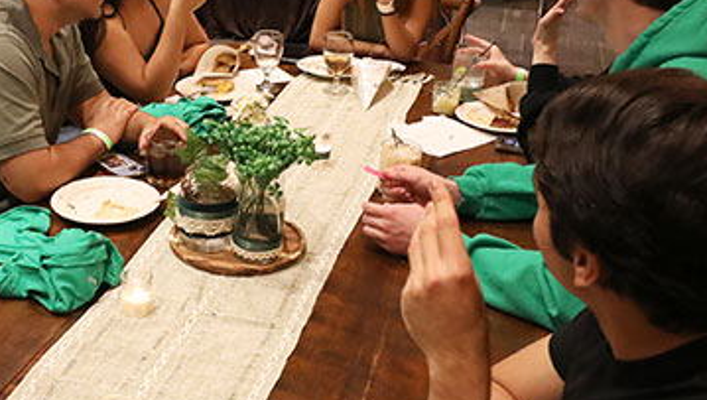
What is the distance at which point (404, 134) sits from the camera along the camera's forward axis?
247 centimetres

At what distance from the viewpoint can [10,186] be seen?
1956 mm

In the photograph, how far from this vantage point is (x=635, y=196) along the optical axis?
1.03 metres

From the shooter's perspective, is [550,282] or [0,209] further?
[0,209]

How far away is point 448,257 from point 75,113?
151 cm

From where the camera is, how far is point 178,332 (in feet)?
5.11

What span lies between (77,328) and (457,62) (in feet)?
4.93

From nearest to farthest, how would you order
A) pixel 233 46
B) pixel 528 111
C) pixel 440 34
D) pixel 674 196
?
pixel 674 196, pixel 528 111, pixel 233 46, pixel 440 34

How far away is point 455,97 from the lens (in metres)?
2.64

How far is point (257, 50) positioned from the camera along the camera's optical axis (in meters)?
2.70

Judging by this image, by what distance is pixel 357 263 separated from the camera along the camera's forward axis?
6.02ft

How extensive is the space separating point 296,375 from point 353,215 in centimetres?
60

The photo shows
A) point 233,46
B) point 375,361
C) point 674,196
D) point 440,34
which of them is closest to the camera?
point 674,196

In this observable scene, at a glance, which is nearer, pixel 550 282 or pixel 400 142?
pixel 550 282

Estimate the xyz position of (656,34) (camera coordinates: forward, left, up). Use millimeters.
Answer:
(1914, -559, 317)

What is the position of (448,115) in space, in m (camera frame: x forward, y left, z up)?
(2.63, -0.24, 0.23)

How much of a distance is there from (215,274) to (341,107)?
104 cm

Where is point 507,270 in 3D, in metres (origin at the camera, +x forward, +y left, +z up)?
(1.75, -0.26, -0.12)

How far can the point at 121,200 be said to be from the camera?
76.8 inches

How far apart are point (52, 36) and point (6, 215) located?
0.67 meters

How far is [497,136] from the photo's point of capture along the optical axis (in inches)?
97.7

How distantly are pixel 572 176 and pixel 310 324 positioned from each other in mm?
663

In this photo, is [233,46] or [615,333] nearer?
[615,333]
